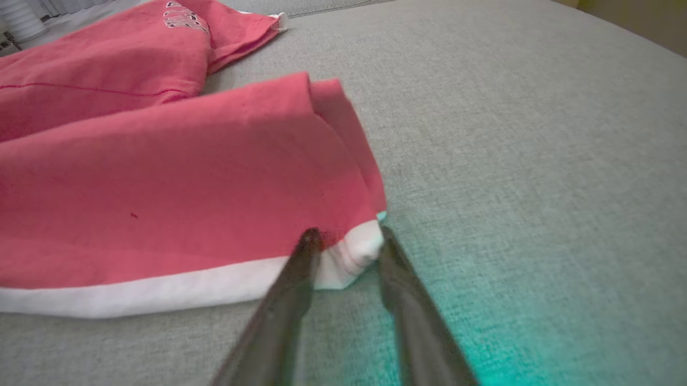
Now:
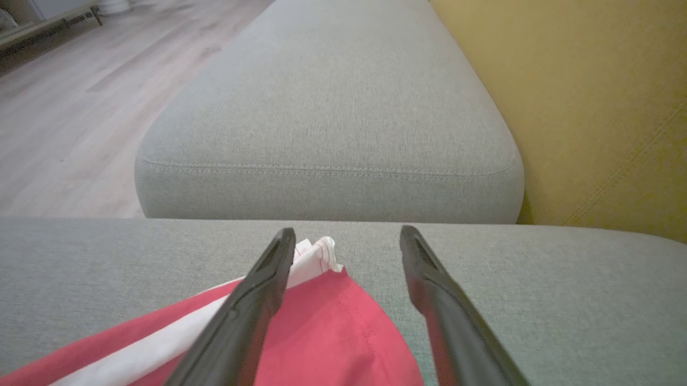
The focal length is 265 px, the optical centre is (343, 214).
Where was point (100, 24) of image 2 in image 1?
[20, 50]
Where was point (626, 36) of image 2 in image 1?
out of view
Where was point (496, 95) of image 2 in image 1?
out of view
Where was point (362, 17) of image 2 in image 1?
out of view
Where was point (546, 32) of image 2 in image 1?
out of view
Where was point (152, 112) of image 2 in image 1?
hidden
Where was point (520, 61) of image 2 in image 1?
out of view
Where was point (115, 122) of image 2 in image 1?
hidden
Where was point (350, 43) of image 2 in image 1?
out of view
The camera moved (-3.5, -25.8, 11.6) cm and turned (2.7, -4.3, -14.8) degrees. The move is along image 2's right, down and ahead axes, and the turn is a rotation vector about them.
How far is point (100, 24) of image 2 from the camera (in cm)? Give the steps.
In image 1: (20, 50)
Lens distortion: too large to triangulate
Depth by eye ≈ 199.4 cm
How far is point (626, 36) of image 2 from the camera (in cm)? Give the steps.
In image 1: out of view, so can't triangulate
Depth by eye ≈ 25.4 cm
